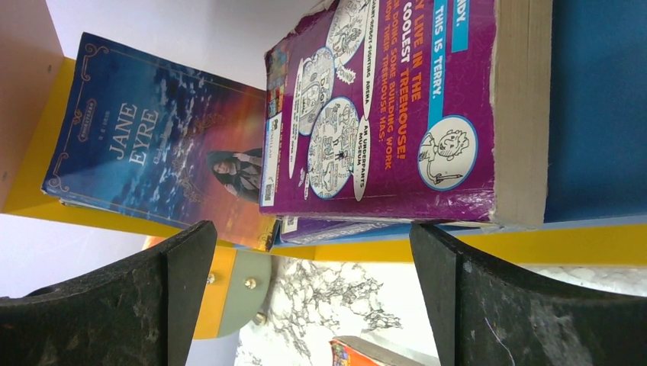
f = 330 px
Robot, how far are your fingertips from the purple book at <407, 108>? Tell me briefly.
From the end effector fingertips to the purple book at <407, 108> it is 66 mm.
